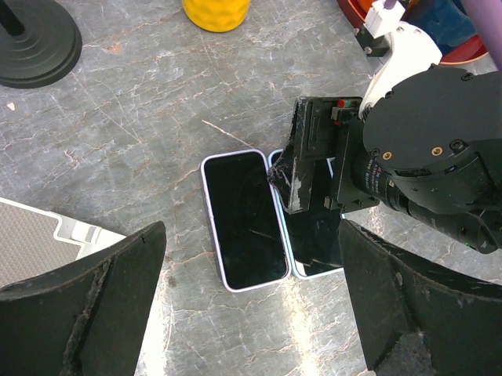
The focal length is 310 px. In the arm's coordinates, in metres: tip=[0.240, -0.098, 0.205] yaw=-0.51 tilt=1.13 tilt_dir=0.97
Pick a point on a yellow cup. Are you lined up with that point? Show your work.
Yellow cup: at (218, 16)
Spot straight below the gripper: (220, 248)
Gap right in the picture ≈ -0.011 m
Gap up in the picture ≈ 0.266 m
Picture right, in the arm's axes = (cos(yaw), sin(yaw)) = (cos(-0.51), sin(-0.51)) = (0.873, -0.488)
Picture up, in the arm's axes = (-sin(yaw), cos(yaw)) = (0.488, 0.873)
Move = gap right * picture right + gap up * picture up = -0.011 * (0.873, -0.488) + 0.266 * (0.488, 0.873) = (0.120, 0.238) m
Goal = tip + move = (0.240, -0.098) + (0.120, 0.238) = (0.360, 0.140) m
Distance to move = sqrt(0.120^2 + 0.238^2) = 0.267 m
Lined up (within 0.02 m)? 0.267 >= 0.02, so no
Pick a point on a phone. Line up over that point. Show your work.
Phone: at (249, 240)
Spot straight below the gripper: (220, 248)
Gap right in the picture ≈ 0.032 m
Gap up in the picture ≈ 0.009 m
Picture right, in the arm's axes = (cos(yaw), sin(yaw)) = (cos(-0.51), sin(-0.51)) = (0.873, -0.488)
Picture up, in the arm's axes = (-sin(yaw), cos(yaw)) = (0.488, 0.873)
Move = gap right * picture right + gap up * picture up = 0.032 * (0.873, -0.488) + 0.009 * (0.488, 0.873) = (0.032, -0.008) m
Goal = tip + move = (0.240, -0.098) + (0.032, -0.008) = (0.272, -0.106) m
Distance to move = sqrt(0.032^2 + (-0.008)^2) = 0.033 m
Lined up before moving (within 0.02 m)? 0.033 >= 0.02, so no
